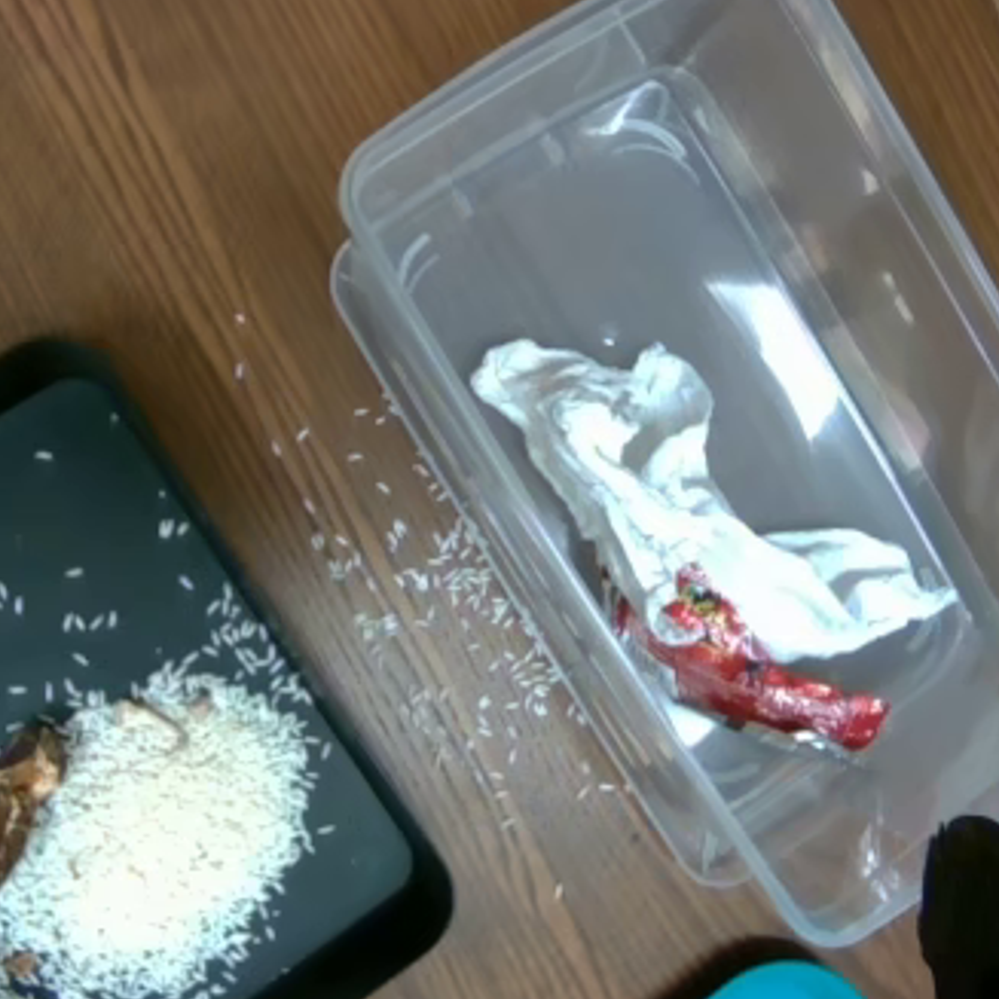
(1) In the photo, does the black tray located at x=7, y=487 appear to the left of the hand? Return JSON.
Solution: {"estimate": true}
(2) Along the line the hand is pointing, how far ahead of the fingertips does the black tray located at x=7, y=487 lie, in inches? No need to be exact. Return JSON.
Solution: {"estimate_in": 11}
